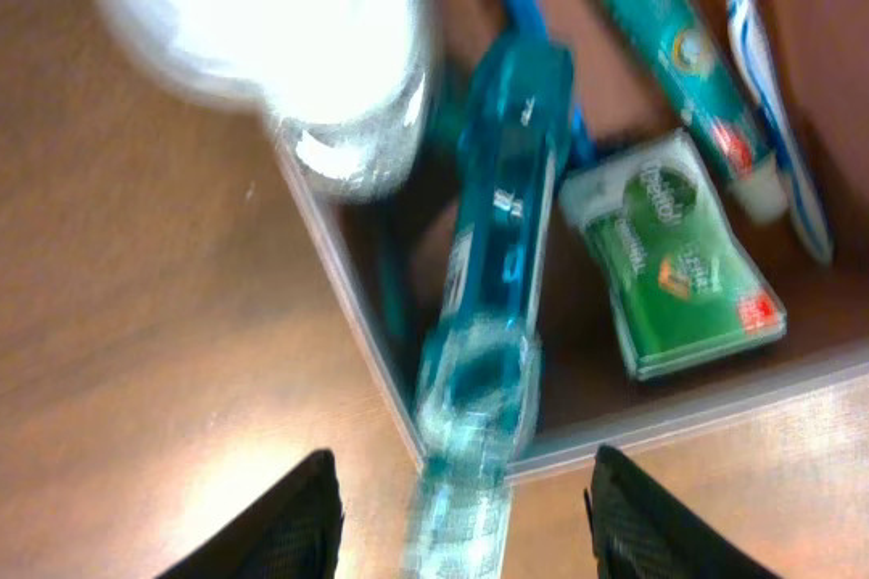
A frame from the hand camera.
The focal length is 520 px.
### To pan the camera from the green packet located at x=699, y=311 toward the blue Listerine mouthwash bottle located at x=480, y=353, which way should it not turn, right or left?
right

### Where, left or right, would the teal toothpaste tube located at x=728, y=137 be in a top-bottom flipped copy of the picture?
right

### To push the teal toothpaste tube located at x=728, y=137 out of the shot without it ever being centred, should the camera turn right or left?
left

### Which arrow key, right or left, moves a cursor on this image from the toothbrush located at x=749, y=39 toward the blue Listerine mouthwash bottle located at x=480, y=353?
left

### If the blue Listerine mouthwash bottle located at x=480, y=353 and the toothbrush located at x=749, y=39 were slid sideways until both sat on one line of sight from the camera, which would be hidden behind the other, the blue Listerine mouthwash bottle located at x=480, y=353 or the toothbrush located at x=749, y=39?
the toothbrush

